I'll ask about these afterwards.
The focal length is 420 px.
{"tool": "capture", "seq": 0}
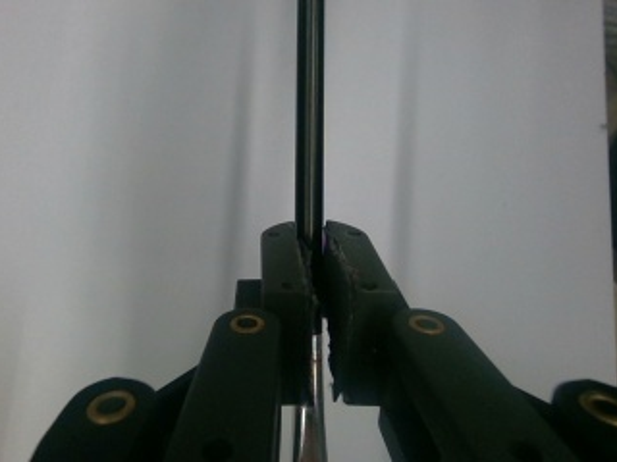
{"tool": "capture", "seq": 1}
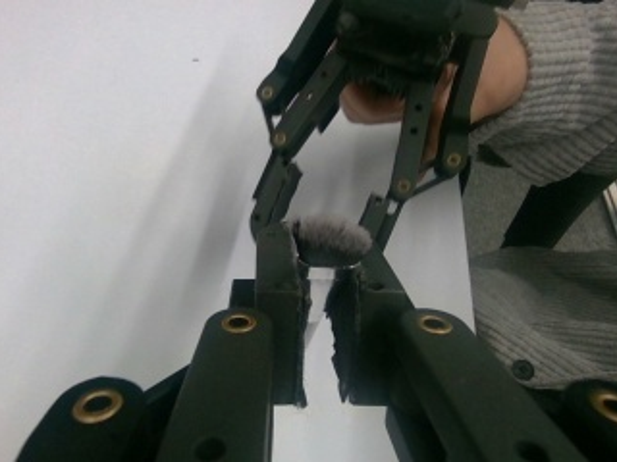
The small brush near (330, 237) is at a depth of 9.4 cm.
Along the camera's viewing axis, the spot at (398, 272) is 27.9 cm out.
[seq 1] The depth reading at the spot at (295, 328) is 7.9 cm.
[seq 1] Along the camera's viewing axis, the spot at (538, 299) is 38.5 cm out.
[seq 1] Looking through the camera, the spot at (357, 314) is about 8.2 cm away.
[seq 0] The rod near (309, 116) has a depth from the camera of 9.5 cm.
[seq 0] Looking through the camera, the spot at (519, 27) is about 21.2 cm away.
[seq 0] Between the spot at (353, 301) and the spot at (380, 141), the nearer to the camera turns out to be the spot at (353, 301).
